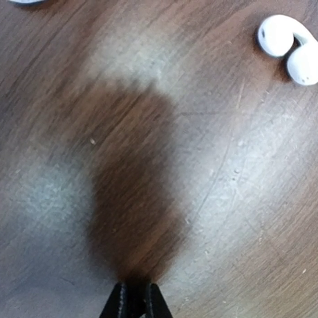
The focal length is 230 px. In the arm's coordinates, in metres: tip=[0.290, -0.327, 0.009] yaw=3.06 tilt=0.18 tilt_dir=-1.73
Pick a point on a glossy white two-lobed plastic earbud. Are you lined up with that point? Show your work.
Glossy white two-lobed plastic earbud: pixel (308, 64)
Spot straight below the gripper: (136, 290)
Gap right in the image ≈ 0.058 m
Gap up in the image ≈ 0.096 m
Image right, in the arm's axes = (cos(yaw), sin(yaw)) = (cos(3.06), sin(3.06)) = (-0.997, 0.082)
Image up, in the arm's axes = (-sin(yaw), cos(yaw)) = (-0.082, -0.997)
Move = gap right * image right + gap up * image up = 0.058 * (-0.997, 0.082) + 0.096 * (-0.082, -0.997) = (-0.066, -0.091) m
New position = tip + move = (0.290, -0.327) + (-0.066, -0.091) = (0.224, -0.418) m
Distance to move = sqrt((-0.066)^2 + (-0.091)^2) = 0.112 m
Lined up (within 0.02 m)? 0.112 >= 0.02, so no
